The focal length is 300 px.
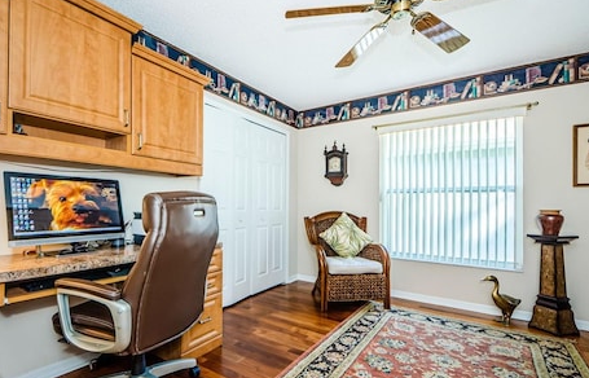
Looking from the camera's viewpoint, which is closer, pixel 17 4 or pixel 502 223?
pixel 17 4

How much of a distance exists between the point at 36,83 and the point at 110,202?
85 cm

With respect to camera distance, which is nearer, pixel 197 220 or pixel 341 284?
pixel 197 220

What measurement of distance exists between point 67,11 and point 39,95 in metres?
0.54

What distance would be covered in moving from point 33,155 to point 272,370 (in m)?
1.95

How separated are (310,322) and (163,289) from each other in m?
1.84

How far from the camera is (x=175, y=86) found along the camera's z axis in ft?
7.73

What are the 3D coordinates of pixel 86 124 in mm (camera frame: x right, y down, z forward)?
(-1282, -382, 1745)

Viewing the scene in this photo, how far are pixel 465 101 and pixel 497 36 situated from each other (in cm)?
85

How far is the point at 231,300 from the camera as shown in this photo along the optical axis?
10.4 ft

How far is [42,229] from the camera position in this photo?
1637 millimetres

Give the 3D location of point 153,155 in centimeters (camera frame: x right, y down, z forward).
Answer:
(-106, -23, 215)

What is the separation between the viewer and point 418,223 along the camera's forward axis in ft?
12.1

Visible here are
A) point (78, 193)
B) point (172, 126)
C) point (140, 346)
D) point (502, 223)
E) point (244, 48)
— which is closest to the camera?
point (140, 346)

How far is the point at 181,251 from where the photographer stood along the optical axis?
134 cm

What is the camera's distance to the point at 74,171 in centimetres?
194

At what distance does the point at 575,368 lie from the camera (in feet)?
6.98

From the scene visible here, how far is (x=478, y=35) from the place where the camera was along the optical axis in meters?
2.75

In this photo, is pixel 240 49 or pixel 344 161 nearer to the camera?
pixel 240 49

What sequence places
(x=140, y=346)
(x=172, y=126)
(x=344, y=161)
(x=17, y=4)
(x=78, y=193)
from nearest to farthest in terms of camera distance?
(x=140, y=346) → (x=17, y=4) → (x=78, y=193) → (x=172, y=126) → (x=344, y=161)

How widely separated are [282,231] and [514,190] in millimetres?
2620

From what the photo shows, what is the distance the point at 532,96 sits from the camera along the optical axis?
3285mm

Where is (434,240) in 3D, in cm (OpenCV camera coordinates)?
(158, 62, 357)
